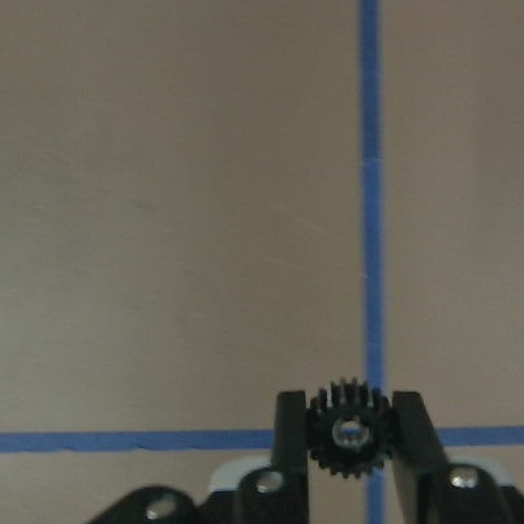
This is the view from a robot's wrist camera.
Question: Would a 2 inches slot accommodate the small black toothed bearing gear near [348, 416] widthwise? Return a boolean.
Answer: true

